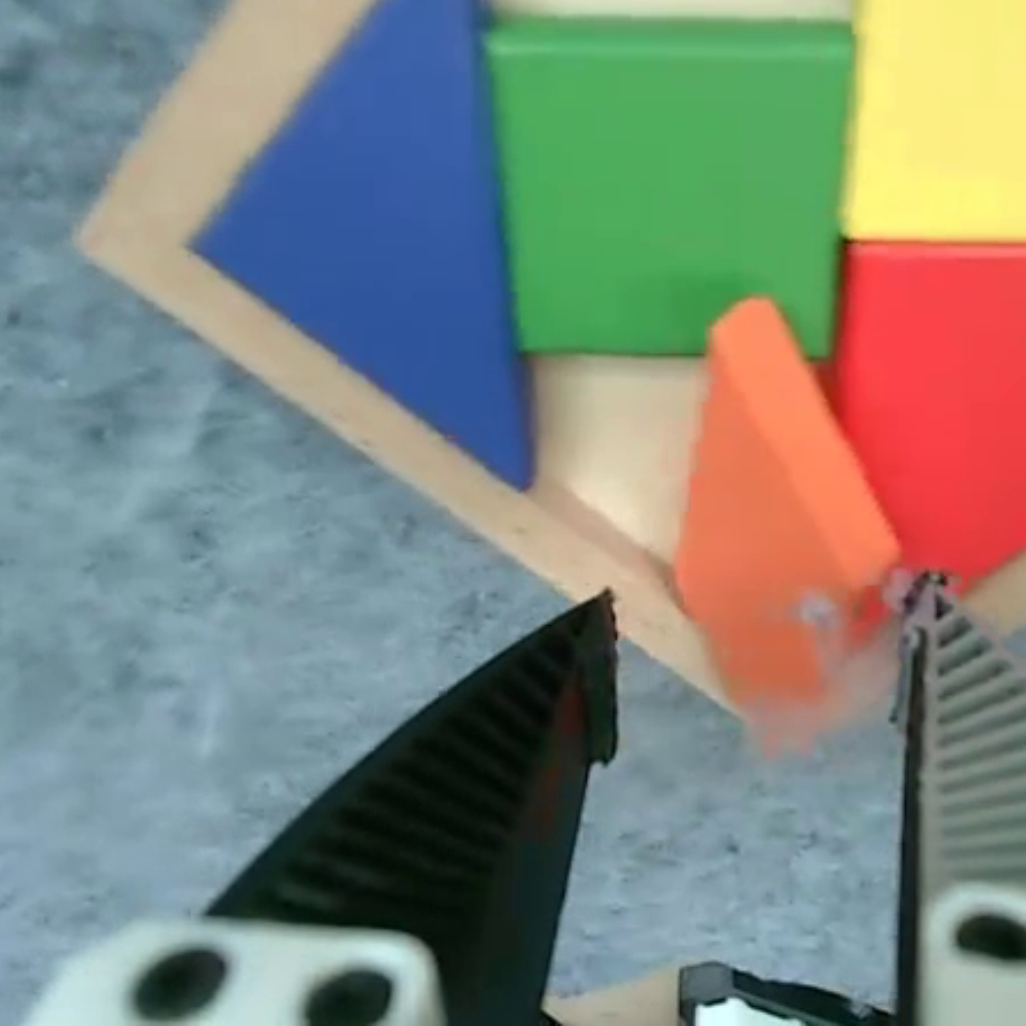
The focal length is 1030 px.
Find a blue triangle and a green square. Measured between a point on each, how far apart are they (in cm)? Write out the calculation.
Blue triangle: pixel (359, 223), depth ≈ 11.1 cm
Green square: pixel (671, 148), depth ≈ 10.5 cm
Gap across the image ≈ 3.4 cm
Depth gap = 11.1 - 10.5 = 0.6 cm
Distance = √(gap across the image² + depth gap²) = √(3.4² + 0.6²) = 3.5 cm
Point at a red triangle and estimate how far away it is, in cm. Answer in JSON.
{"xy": [1017, 382], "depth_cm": 12.0}
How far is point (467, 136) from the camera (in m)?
0.105
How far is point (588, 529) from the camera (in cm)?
14.1
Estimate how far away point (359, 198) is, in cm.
11.0
